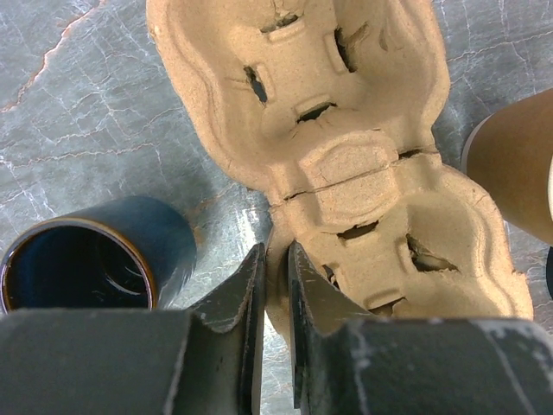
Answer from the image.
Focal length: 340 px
Measured from the camera, the spot at (347, 137) is 13 cm away.
The spot at (125, 97) sits deeper in the scene than the spot at (422, 200), by 6 cm.
The camera sees the spot at (409, 138) at a depth of 13 cm.
The nearer to the camera, of the spot at (473, 139) and the spot at (284, 299), is the spot at (284, 299).
Along the camera's viewing axis, the spot at (117, 170) is 21 cm out.
